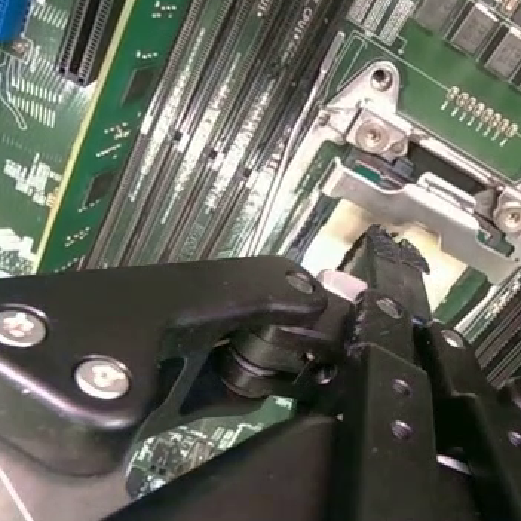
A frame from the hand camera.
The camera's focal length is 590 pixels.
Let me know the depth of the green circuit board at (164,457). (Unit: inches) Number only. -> 9.0
